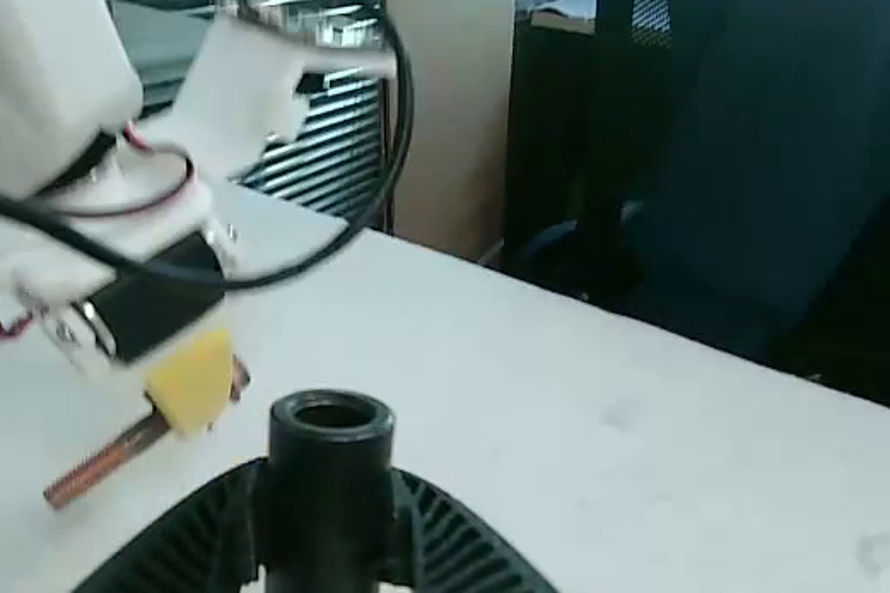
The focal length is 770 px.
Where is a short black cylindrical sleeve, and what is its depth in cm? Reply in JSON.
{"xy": [328, 540], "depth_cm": 12.5}
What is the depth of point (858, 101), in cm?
51.6
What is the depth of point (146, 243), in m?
0.185
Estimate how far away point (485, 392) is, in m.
0.388
